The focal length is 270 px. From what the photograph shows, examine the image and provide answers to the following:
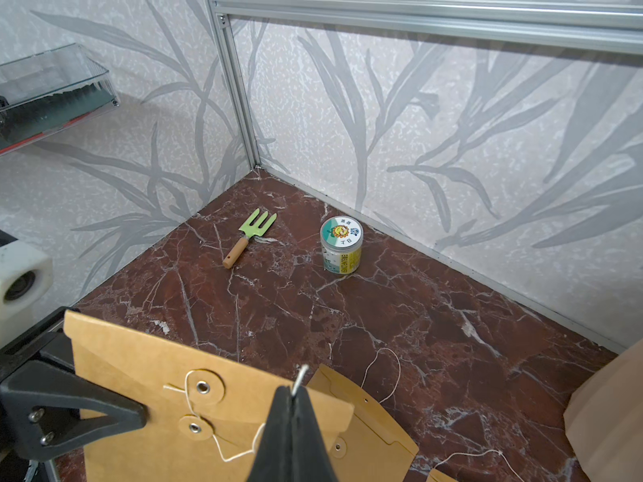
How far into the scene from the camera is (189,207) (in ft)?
2.525

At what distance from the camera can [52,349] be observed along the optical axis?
0.525 feet

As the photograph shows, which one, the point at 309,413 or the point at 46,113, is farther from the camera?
the point at 46,113

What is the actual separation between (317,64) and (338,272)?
1.303ft

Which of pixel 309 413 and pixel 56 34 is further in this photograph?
pixel 56 34

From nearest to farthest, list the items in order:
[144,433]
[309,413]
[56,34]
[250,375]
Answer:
[309,413] → [250,375] → [144,433] → [56,34]

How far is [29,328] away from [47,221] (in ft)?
1.693

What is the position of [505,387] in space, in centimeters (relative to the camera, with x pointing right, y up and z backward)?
(28.0, -21.2, -45.7)

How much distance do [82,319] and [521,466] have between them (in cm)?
53.4

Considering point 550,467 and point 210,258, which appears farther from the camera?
point 210,258

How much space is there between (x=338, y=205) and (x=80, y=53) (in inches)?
23.81

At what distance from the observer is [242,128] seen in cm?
79.5

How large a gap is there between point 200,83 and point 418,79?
511mm

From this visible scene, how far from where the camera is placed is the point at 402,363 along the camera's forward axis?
479 mm

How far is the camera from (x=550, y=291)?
538mm

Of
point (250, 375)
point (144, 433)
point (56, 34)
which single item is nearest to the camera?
point (250, 375)

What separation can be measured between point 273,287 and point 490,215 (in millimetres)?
428

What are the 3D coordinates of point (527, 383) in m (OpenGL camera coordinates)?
(0.313, -0.205, -0.461)

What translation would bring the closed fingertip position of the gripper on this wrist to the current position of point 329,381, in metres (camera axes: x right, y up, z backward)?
(0.022, -0.167, -0.360)

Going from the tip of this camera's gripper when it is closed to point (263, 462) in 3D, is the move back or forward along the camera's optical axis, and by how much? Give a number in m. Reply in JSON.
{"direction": "back", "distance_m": 0.033}

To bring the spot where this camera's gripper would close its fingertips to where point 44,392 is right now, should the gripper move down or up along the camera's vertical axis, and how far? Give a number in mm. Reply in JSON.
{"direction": "down", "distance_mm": 34}

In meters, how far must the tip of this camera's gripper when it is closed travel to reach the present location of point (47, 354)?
0.181

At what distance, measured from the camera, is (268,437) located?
0.069m

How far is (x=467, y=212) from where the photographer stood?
55.0cm

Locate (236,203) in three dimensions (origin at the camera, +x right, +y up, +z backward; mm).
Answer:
(-245, 99, -744)

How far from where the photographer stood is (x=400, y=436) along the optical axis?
16.07 inches

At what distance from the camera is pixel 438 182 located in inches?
21.66
